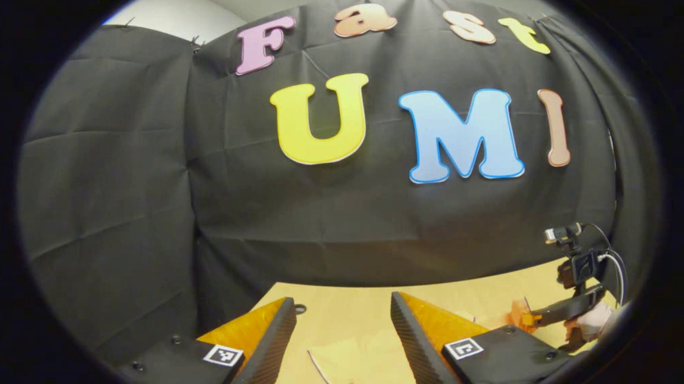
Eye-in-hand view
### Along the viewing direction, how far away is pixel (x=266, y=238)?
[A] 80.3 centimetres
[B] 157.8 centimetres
A

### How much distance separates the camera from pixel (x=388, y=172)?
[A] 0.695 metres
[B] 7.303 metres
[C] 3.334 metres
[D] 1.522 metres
A

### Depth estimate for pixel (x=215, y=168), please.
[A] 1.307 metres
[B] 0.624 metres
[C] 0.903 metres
C

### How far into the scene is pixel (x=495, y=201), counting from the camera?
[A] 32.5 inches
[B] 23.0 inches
B

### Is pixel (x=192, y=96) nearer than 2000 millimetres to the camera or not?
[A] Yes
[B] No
A

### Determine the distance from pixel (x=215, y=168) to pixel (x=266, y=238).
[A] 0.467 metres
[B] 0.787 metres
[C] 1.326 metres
A

